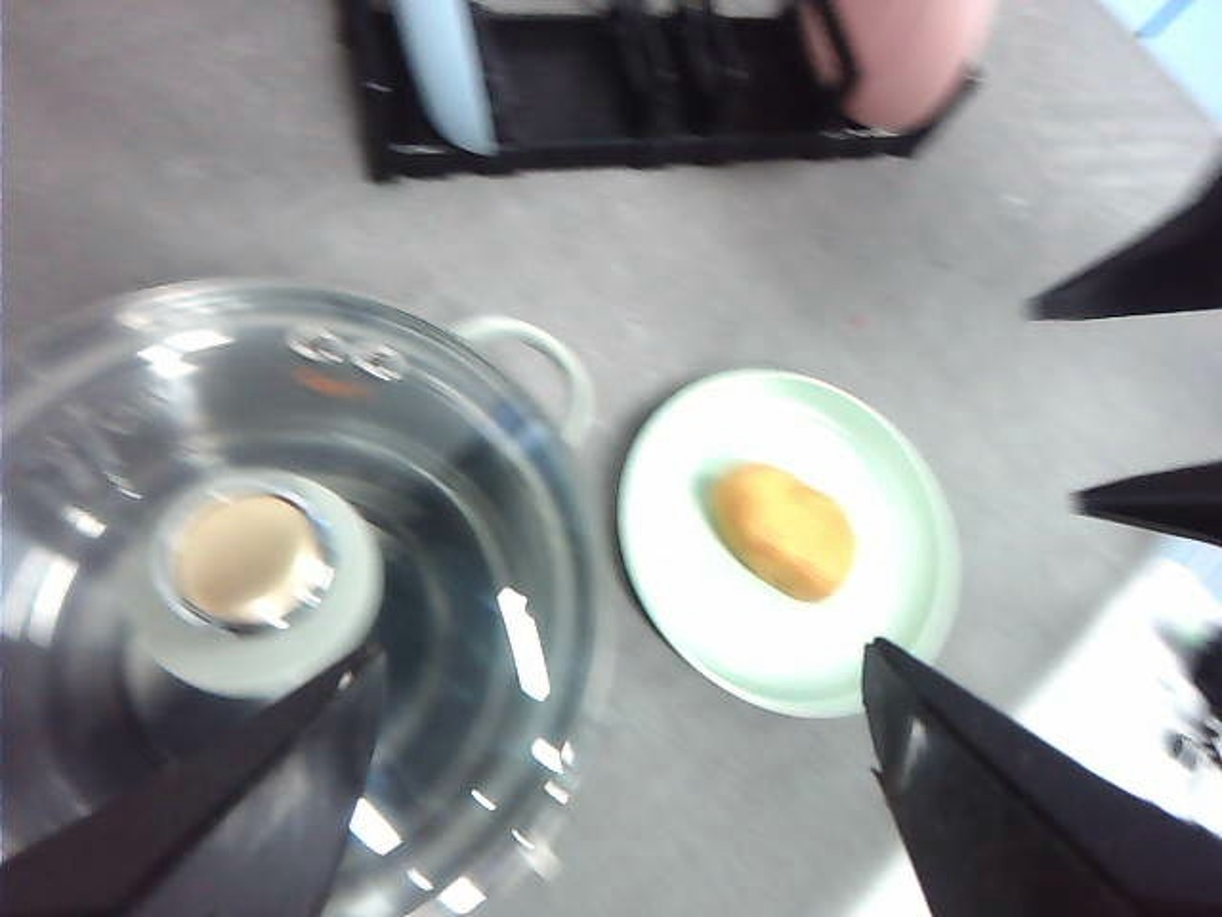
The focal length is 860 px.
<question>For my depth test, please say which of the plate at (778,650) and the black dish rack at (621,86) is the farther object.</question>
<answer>The black dish rack is the farther one.</answer>
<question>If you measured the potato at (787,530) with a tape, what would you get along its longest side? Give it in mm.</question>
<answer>My estimate is 88 millimetres.</answer>
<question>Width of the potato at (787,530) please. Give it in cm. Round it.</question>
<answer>About 6 centimetres.</answer>
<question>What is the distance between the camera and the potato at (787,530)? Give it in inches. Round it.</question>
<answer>Approximately 19 inches.</answer>
